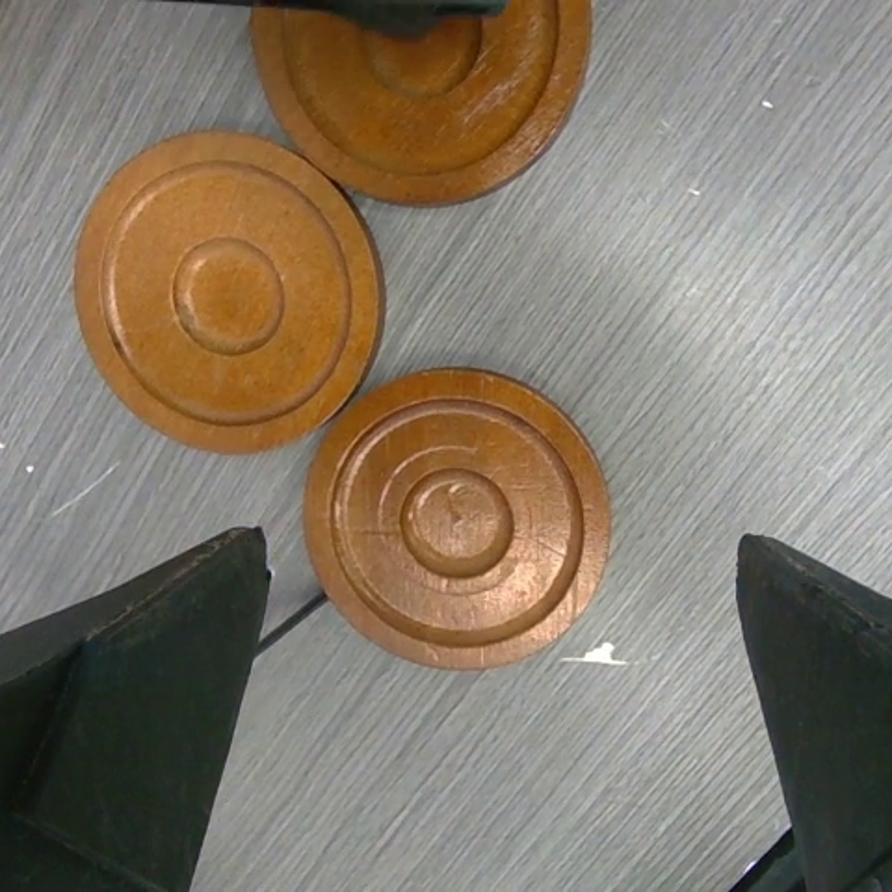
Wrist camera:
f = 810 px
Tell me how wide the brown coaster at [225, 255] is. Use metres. ~0.109 m
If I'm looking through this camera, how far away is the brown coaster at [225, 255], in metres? ~0.277 m
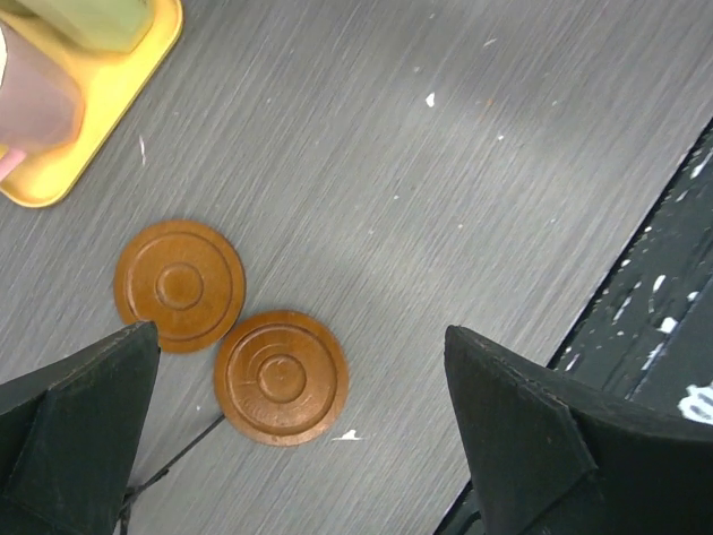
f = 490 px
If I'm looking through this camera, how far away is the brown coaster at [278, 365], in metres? ~0.398 m
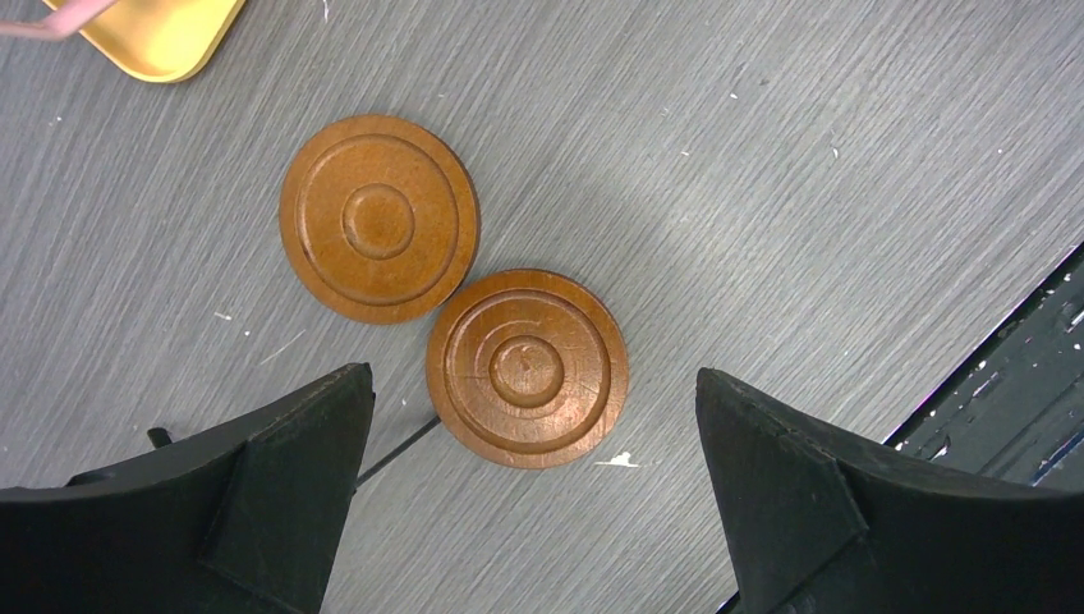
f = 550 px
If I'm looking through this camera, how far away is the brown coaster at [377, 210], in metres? ~0.295 m
